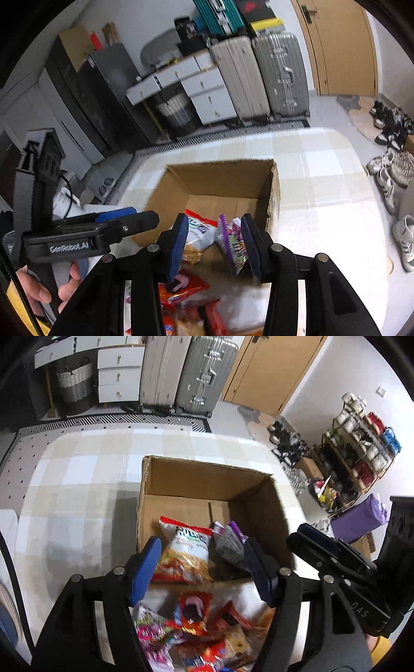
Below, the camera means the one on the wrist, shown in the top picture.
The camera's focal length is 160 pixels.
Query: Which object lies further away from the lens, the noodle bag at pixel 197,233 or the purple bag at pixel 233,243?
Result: The noodle bag is farther.
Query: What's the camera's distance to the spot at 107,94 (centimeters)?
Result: I'd say 126.6 cm.
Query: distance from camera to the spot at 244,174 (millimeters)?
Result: The depth is 244 mm.
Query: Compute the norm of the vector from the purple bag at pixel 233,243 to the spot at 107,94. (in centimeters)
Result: It comes to 190.4 cm.
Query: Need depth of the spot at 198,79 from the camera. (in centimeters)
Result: Roughly 112.4 cm.
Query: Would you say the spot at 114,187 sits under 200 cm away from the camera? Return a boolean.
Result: True
